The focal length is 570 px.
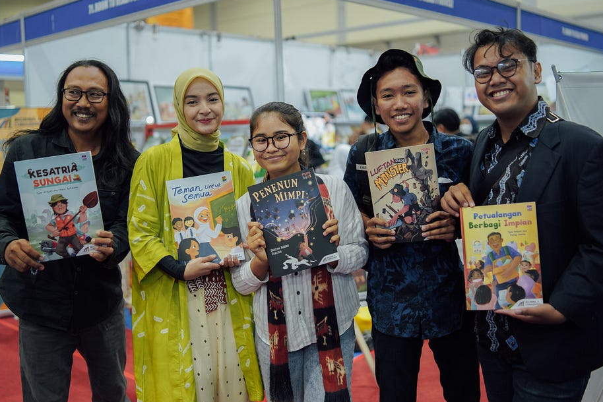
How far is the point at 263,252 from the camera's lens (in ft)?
6.09

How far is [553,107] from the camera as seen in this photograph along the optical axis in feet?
24.7

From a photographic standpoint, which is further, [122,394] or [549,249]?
[122,394]

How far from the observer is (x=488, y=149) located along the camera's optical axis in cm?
184

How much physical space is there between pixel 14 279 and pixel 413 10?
297 cm

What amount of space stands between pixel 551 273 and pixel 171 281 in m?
1.25

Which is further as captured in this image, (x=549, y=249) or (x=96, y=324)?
(x=96, y=324)

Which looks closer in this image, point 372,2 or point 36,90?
point 372,2

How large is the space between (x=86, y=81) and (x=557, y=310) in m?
1.80

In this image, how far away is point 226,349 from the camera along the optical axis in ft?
6.74

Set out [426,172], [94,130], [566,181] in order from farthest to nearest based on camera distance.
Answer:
[94,130] > [426,172] > [566,181]

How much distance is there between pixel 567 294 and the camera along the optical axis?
1555 mm

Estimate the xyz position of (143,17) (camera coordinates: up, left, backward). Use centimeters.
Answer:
(118, 101, -371)

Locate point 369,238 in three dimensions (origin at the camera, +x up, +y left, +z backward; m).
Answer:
(-0.13, -0.24, -2.03)

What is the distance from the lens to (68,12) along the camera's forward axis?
4329 millimetres

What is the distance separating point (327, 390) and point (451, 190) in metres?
0.78

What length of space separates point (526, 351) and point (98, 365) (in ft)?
5.52

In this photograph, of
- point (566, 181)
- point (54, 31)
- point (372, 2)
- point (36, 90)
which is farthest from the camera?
point (36, 90)

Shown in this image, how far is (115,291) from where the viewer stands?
2.37 metres

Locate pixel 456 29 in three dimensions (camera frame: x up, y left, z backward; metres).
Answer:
(3.34, -3.03, -11.17)

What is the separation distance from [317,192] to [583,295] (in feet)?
2.73

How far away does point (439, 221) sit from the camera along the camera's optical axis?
6.22 feet

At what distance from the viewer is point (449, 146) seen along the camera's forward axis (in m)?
2.05
